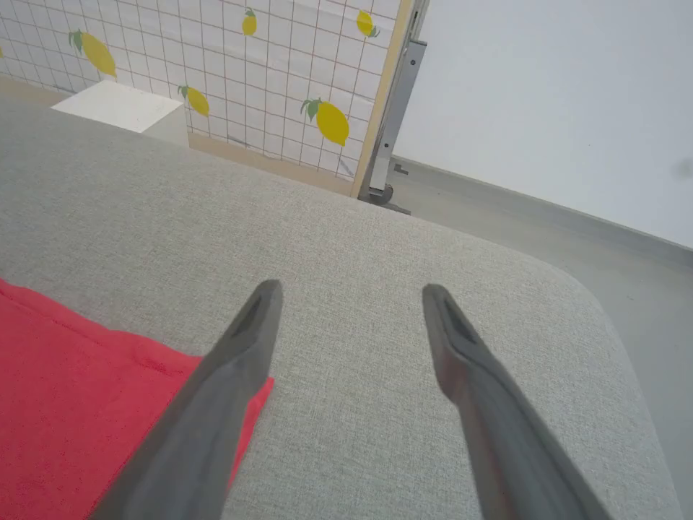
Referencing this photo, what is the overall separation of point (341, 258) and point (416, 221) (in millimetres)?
132

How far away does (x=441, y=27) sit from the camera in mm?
820

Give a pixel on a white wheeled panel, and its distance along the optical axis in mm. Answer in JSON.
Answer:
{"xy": [599, 109], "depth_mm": 869}

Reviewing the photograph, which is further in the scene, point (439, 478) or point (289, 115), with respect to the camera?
point (289, 115)

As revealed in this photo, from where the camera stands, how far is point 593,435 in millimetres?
259

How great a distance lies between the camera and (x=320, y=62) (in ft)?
2.461

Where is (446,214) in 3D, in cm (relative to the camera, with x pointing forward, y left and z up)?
(105.9, -29.5, 13.3)

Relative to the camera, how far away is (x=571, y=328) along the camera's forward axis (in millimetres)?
333

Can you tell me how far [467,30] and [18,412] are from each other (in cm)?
98.9

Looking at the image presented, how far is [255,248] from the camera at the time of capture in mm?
300

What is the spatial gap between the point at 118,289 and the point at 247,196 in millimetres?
150

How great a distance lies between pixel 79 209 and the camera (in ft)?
0.934

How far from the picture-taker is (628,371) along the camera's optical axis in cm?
32.3

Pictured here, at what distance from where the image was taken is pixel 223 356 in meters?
0.078

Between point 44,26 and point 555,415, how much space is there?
49.15 inches

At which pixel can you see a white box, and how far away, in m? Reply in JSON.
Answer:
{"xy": [122, 109], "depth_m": 0.809}

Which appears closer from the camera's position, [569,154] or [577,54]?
[577,54]

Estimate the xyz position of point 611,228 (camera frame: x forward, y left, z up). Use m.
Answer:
(1.174, -0.870, 0.103)

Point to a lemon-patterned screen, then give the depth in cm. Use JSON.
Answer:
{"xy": [238, 66], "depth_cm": 79.1}

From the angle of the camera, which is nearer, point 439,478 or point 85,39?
point 439,478
